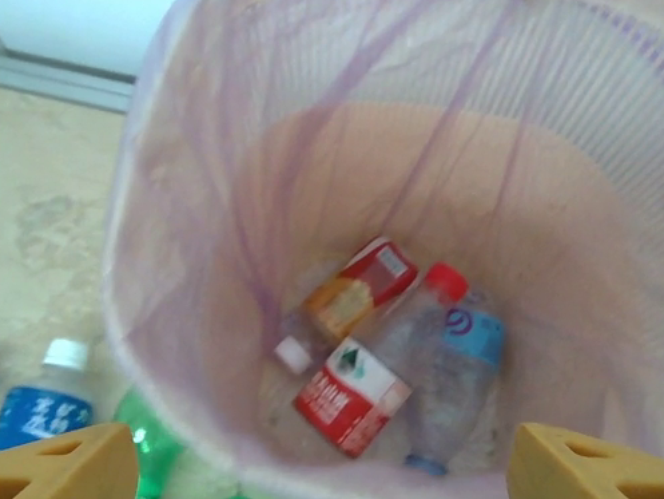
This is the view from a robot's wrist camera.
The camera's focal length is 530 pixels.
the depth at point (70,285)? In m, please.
0.483m
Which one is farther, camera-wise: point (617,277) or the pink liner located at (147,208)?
Point (617,277)
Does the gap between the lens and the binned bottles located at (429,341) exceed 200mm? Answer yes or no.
Yes
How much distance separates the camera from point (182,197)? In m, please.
0.217m
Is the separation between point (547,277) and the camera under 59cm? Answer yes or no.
Yes
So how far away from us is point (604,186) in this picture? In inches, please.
12.4in
